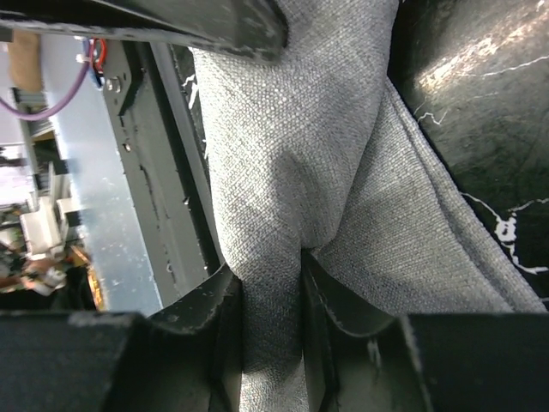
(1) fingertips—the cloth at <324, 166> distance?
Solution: Around 5.9 centimetres.
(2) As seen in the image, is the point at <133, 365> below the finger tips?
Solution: Yes.
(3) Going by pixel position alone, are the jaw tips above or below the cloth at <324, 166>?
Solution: Below.
